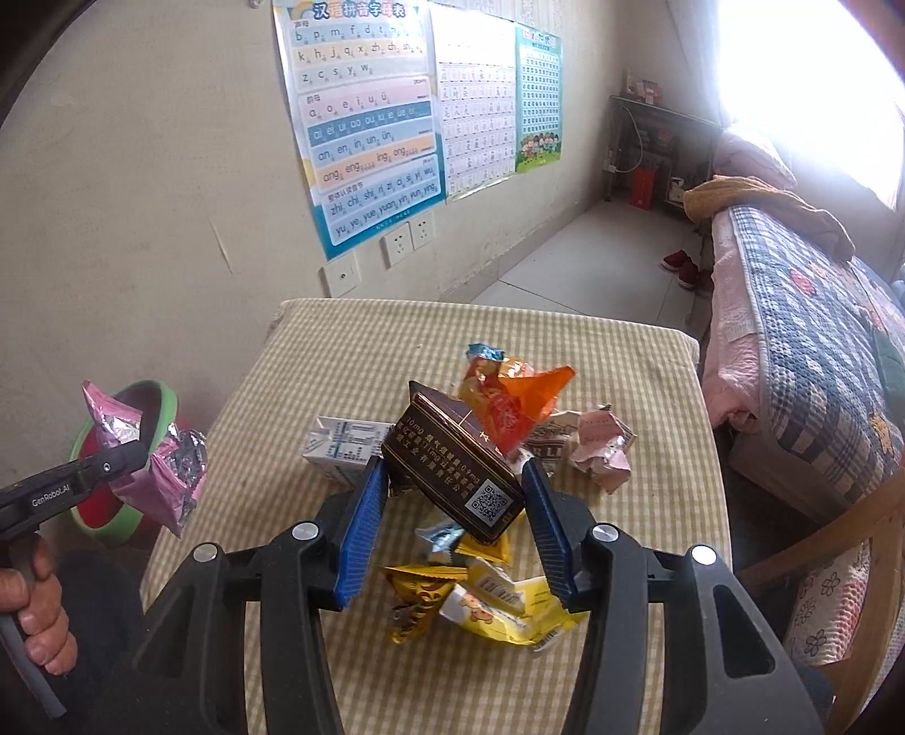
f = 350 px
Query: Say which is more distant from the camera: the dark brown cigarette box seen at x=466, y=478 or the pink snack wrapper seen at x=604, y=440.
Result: the pink snack wrapper
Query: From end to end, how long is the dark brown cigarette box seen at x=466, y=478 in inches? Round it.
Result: approx. 2 inches
